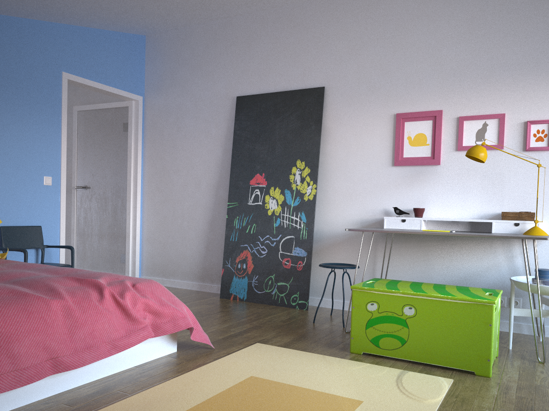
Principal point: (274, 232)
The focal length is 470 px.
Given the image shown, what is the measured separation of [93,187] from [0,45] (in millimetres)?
1967

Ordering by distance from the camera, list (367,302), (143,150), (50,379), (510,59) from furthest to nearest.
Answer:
(143,150) → (510,59) → (367,302) → (50,379)

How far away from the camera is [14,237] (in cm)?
407

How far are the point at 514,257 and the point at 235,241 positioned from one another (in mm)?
2433

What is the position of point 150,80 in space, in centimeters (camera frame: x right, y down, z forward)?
(-140, -171, 537)

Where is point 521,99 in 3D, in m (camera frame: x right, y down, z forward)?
(1.85, -0.99, 3.55)

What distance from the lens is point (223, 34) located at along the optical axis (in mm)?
4864

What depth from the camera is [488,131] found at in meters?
3.66

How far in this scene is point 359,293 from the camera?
2.88 meters

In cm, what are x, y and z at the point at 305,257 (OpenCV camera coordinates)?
(28, 23, 425)

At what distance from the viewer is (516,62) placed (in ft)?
11.7

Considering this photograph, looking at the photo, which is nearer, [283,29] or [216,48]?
[283,29]

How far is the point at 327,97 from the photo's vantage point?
14.2 ft

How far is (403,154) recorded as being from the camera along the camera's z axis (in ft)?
13.1

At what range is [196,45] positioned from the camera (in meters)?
5.04

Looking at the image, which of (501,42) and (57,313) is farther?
(501,42)

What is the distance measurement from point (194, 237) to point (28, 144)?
180cm

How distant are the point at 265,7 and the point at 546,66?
8.20ft

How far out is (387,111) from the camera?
13.3 ft

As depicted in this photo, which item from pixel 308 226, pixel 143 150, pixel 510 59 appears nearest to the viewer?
pixel 510 59

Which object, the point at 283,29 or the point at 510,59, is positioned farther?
the point at 283,29

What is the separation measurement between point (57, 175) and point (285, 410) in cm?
349

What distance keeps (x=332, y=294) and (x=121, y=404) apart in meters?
2.22
